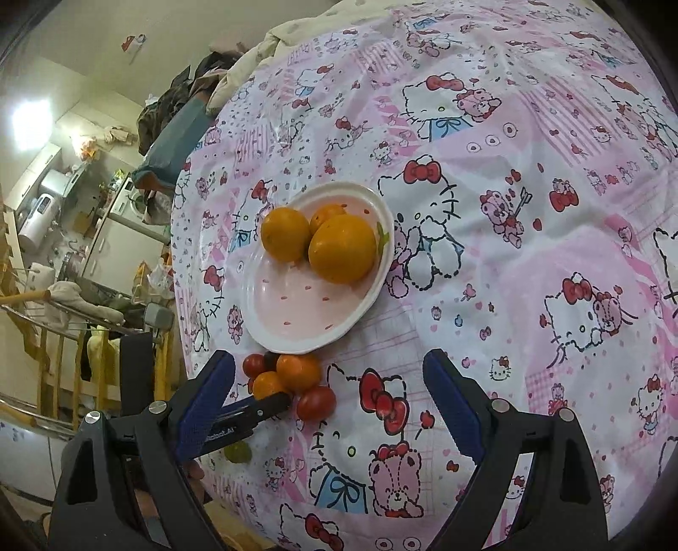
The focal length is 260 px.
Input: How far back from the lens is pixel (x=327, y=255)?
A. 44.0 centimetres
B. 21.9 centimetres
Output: B.
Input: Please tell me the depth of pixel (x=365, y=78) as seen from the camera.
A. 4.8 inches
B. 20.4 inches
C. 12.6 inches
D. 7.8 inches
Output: C.
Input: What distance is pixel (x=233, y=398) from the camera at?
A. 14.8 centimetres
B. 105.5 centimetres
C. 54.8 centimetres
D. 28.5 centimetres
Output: D.
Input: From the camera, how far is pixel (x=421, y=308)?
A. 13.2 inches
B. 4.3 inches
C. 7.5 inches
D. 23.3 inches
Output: C.
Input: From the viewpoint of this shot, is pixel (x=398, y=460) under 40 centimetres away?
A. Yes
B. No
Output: A.
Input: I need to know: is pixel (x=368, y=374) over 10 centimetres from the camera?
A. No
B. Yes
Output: B.
